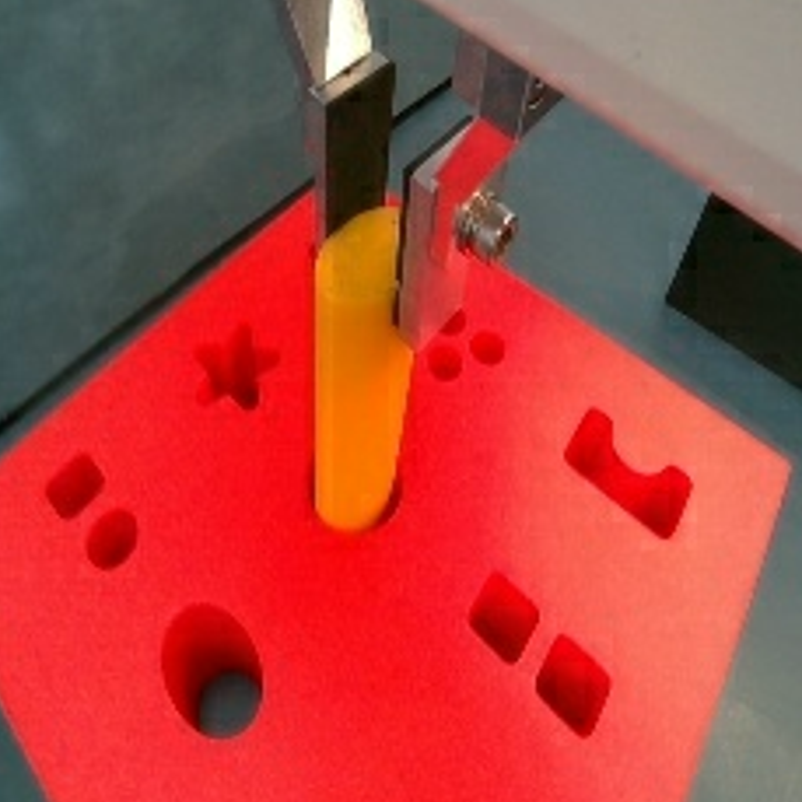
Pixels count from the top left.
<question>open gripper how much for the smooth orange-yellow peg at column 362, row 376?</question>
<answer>About 2.6 centimetres</answer>
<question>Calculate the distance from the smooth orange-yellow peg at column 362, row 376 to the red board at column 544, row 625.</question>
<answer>About 8.7 centimetres</answer>
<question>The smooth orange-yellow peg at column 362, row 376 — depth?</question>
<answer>About 15.3 centimetres</answer>
